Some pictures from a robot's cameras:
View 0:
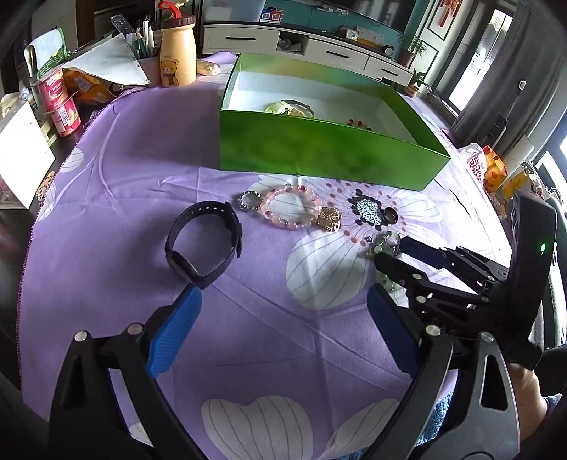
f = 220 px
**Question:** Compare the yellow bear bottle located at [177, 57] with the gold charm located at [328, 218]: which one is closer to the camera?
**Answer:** The gold charm

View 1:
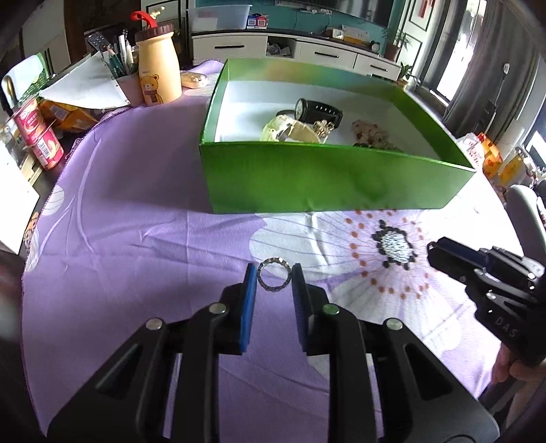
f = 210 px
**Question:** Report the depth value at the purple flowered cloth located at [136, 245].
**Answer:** Approximately 144 millimeters

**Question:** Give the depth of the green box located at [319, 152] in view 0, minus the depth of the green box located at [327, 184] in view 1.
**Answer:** 53 millimeters

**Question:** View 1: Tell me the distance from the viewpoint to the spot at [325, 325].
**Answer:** Approximately 73 millimeters

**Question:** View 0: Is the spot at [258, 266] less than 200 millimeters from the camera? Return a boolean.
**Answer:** True

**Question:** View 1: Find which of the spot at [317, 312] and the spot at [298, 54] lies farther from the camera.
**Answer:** The spot at [298, 54]

